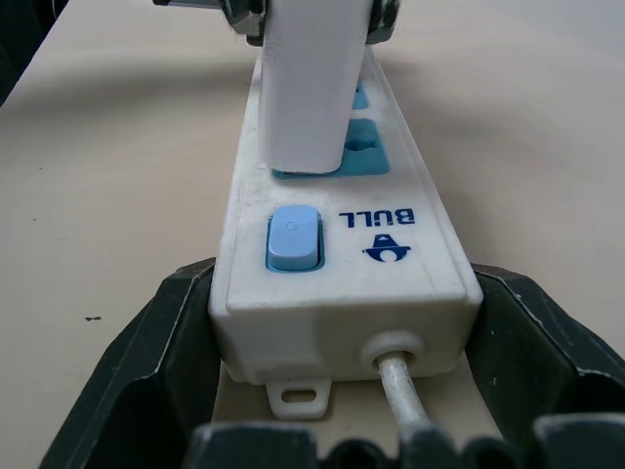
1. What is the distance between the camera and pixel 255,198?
9.7 cm.
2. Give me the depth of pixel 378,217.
9.1 cm.
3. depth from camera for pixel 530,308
6.6 cm.
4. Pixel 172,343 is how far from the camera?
6.2 cm.
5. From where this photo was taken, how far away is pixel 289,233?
8.3 cm.
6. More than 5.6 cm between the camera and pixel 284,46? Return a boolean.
True
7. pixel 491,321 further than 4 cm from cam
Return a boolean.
True
